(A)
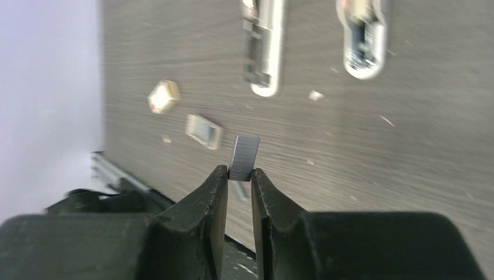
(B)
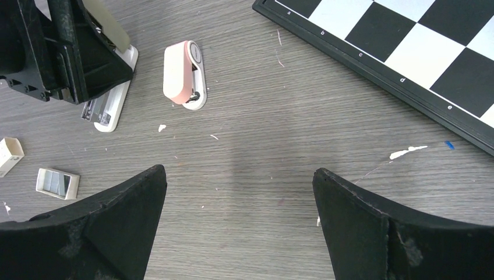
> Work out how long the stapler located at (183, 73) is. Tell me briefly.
Probably 62 millimeters.
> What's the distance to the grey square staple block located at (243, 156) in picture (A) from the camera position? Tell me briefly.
Looks like 146 millimeters.
